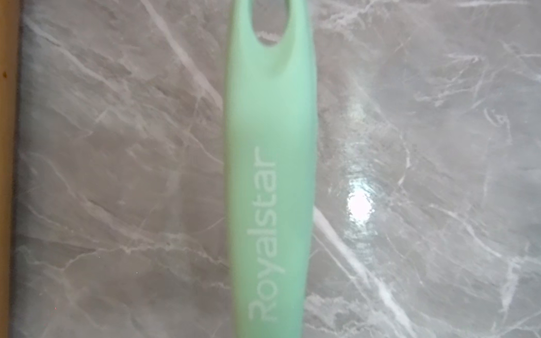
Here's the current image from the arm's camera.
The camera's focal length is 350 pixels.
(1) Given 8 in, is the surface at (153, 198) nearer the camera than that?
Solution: yes
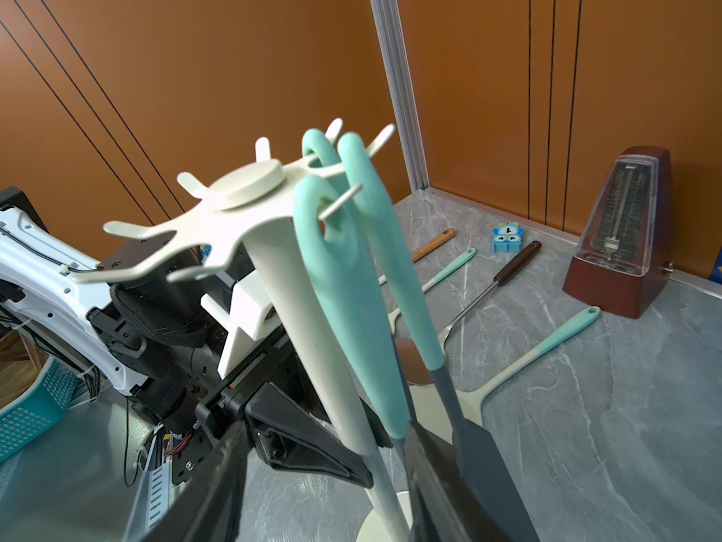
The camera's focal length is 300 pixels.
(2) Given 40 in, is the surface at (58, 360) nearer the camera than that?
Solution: yes
